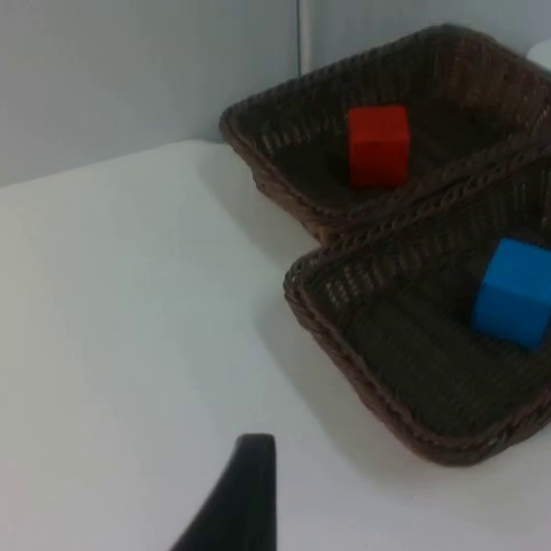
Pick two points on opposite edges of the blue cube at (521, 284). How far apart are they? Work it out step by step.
True size ≈ 7.0 cm
Opposite edges: (503, 337), (535, 246)
Size in the image = √((535 - 503)² + (337 - 246)²) = 96 px
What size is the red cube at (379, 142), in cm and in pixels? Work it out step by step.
True size ≈ 6.9 cm
Opposite edges: (378, 107), (381, 186)
Size in the image = √((381 - 378)² + (186 - 107)²) = 79 px
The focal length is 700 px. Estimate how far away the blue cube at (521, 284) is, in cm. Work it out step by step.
Distance from the camera = focal length × true size / size in the image = 700 × 7.0 / 96 = 51.0 cm
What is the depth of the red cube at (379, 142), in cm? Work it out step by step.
Distance from the camera = focal length × true size / size in the image = 700 × 6.9 / 79 = 61.1 cm
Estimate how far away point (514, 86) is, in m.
0.669
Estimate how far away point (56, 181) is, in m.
0.695
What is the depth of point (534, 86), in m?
0.653
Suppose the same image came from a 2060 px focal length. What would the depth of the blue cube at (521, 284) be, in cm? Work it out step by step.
Distance from the camera = focal length × true size / size in the image = 2060 × 7.0 / 96 = 150.2 cm
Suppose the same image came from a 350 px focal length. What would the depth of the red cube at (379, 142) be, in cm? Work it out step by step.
Distance from the camera = focal length × true size / size in the image = 350 × 6.9 / 79 = 30.6 cm
